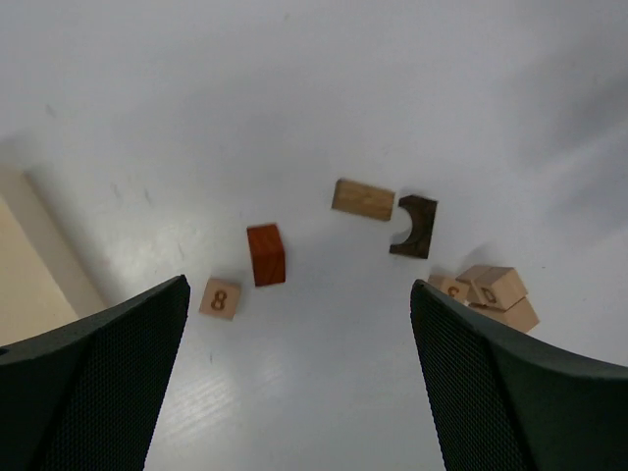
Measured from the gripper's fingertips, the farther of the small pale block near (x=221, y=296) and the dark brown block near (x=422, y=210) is the dark brown block.
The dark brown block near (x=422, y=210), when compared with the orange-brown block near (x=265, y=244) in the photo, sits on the right.
